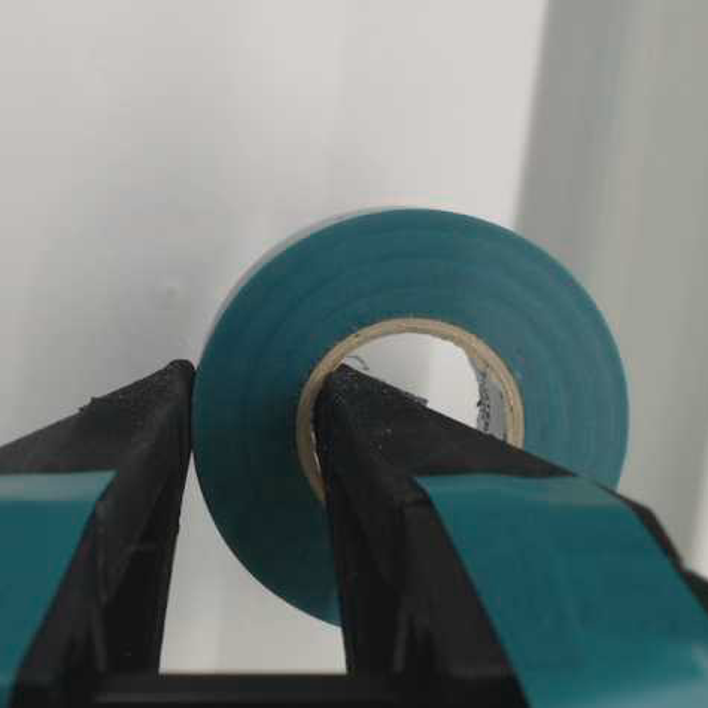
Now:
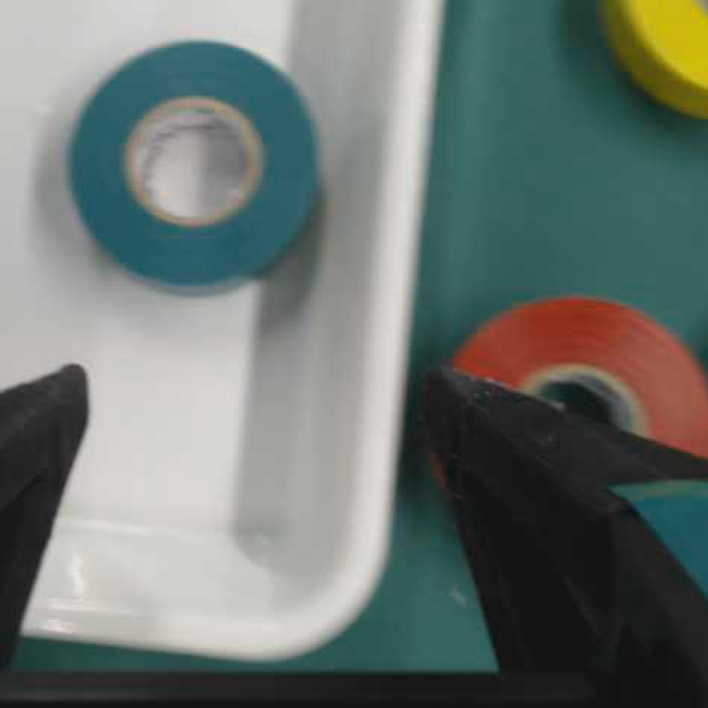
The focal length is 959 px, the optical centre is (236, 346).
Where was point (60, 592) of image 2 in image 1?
out of view
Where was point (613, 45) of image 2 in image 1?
out of view
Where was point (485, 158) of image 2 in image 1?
out of view
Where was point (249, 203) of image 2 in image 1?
hidden
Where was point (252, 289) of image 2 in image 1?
hidden
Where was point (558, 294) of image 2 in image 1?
out of view
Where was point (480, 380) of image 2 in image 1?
on the gripper
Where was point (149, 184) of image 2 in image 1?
hidden
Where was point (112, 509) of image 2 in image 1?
out of view
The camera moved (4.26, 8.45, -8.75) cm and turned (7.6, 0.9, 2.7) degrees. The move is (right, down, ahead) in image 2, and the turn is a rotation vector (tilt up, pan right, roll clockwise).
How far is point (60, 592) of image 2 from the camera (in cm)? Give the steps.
Same point in image 1: out of view, so can't triangulate
Depth ~ 24.4 cm
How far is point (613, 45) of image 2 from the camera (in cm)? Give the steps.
Same point in image 1: out of view, so can't triangulate
Depth ~ 29.0 cm
